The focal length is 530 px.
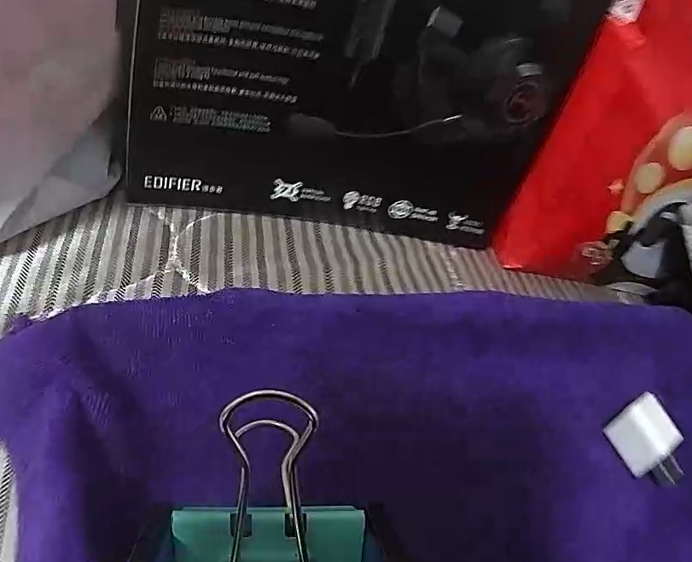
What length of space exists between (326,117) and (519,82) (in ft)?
0.323

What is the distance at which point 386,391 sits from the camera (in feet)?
0.662

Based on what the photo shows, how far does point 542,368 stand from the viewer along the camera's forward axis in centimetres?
23.9

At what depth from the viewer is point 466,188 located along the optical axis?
28.5 cm

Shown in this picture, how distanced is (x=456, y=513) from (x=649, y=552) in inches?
4.28

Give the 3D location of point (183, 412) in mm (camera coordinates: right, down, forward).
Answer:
(-53, 43, 162)

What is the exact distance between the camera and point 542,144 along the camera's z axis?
0.270m

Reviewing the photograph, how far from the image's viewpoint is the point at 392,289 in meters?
0.269

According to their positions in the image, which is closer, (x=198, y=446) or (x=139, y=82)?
(x=198, y=446)

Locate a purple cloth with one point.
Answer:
(447, 372)

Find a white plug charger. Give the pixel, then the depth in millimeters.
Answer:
[639,444], 213 millimeters

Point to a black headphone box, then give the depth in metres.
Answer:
(362, 22), 0.212 metres

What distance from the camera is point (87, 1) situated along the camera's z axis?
16.4 centimetres

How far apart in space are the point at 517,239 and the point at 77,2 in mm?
260

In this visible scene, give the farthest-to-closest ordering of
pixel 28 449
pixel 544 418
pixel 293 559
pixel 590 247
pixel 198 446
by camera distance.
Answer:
1. pixel 590 247
2. pixel 544 418
3. pixel 198 446
4. pixel 28 449
5. pixel 293 559

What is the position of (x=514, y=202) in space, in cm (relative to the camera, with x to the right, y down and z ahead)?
(10.0, -4.9, 29.9)

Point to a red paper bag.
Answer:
[677, 65]

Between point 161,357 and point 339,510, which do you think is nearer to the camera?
point 339,510

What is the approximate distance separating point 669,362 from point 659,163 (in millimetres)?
115

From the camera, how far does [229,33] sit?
8.08 inches

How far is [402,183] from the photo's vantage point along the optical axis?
10.86 inches
